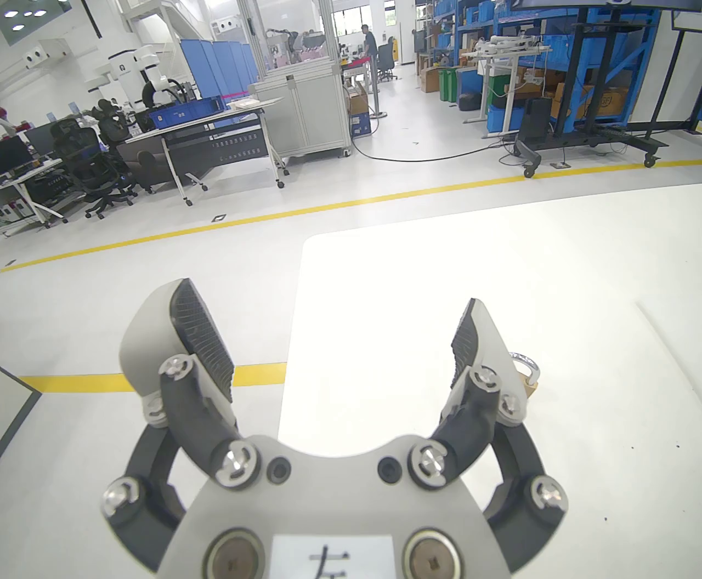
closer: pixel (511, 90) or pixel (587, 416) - Pixel (587, 416)
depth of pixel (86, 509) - 0.87 m
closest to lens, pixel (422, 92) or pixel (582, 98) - Pixel (582, 98)
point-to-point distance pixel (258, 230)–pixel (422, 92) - 4.42 m
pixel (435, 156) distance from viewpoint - 2.51 m
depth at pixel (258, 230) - 2.09 m
